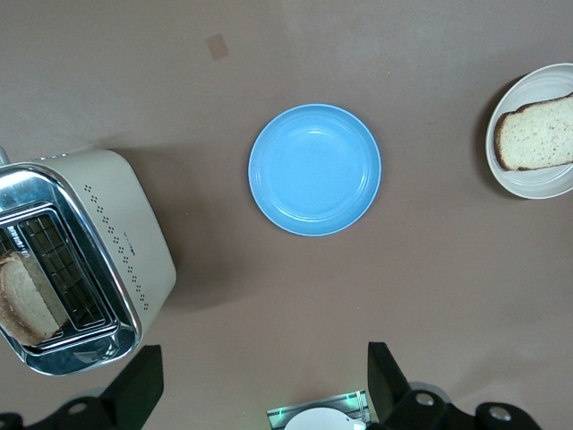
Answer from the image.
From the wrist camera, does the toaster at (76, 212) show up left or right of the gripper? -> left
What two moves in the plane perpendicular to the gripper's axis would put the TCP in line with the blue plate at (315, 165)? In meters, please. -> right by 0.050 m, then up by 0.111 m
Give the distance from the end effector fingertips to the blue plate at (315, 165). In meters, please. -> roughly 0.397 m
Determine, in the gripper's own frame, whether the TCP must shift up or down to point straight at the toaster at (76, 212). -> up
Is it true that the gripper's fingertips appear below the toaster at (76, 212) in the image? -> yes
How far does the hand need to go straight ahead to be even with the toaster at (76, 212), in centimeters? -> roughly 20.1 cm
